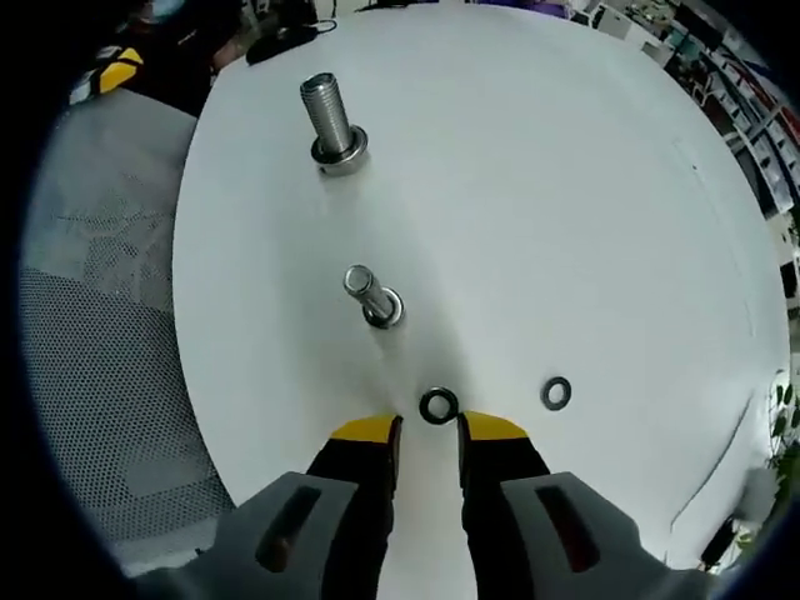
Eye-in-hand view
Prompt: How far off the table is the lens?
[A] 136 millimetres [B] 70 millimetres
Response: [A] 136 millimetres

